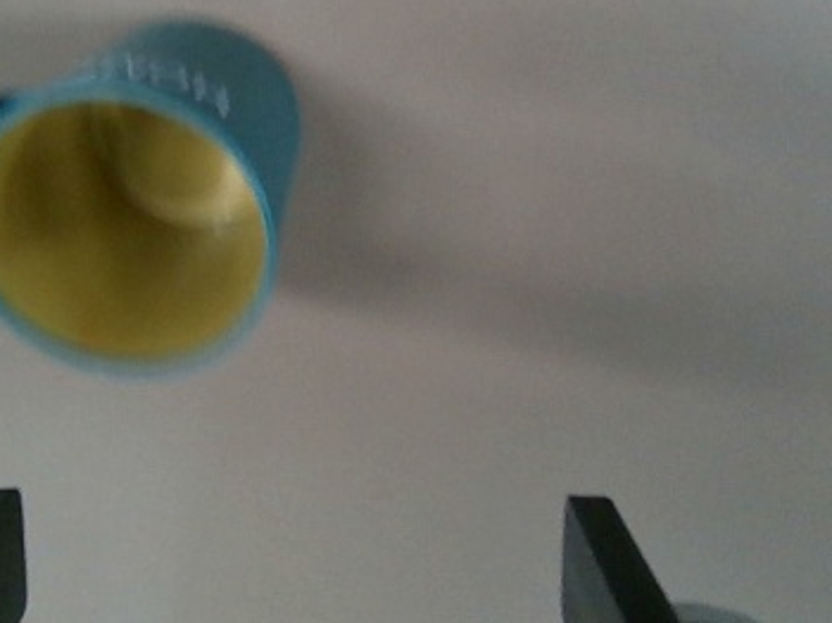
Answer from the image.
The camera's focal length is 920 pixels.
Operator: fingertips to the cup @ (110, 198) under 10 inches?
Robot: yes
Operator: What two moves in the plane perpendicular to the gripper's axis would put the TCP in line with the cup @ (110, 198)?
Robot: left by 2.9 inches, up by 1.4 inches
